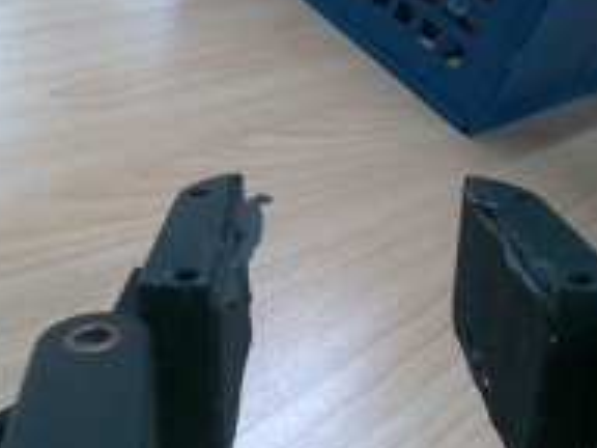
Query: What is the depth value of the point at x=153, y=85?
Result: 294 millimeters
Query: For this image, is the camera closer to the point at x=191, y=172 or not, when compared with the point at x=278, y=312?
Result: no
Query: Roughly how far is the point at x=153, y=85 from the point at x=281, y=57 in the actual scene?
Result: 74 millimeters
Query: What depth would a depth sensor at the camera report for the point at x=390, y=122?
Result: 324 millimeters
